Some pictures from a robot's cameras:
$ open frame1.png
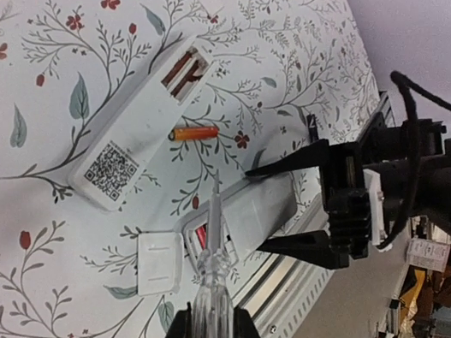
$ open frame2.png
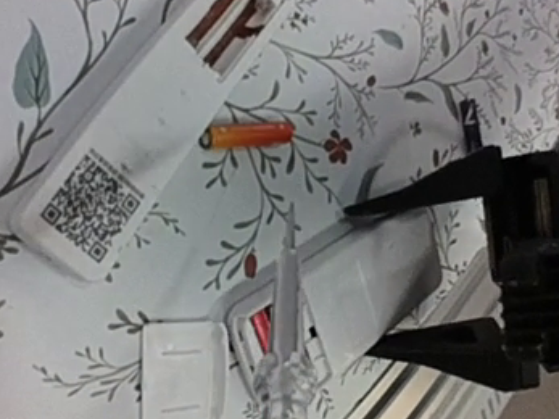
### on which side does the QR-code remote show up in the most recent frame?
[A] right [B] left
B

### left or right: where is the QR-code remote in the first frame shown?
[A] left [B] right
A

